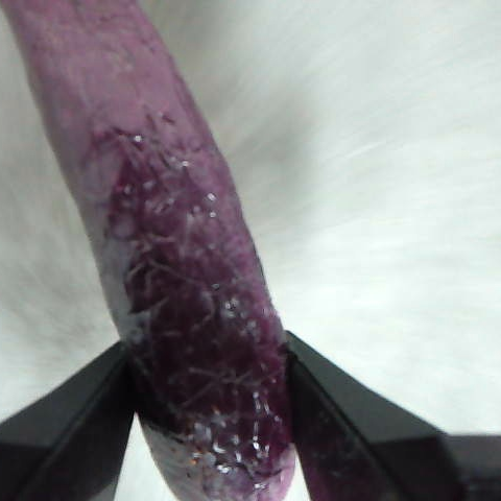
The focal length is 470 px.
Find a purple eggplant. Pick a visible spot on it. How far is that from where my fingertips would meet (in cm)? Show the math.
Where the fingertips would meet: pixel (210, 347), depth ≈ 13.3 cm
Purple eggplant: pixel (145, 169), depth ≈ 9.2 cm
Ahead = object depth - fingertip depth = 9.2 - 13.3 = -4.1 cm
Right of the fingertips ≈ -1.3 cm
Down from the fingertips ≈ -4.3 cm
Distance = √(ahead² + right² + down²) = √((-4.1)² + (-1.3)² + (-4.3)²) = 6.1 cm
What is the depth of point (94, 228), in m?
0.097
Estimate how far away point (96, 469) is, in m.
0.096
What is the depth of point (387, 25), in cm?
18.7
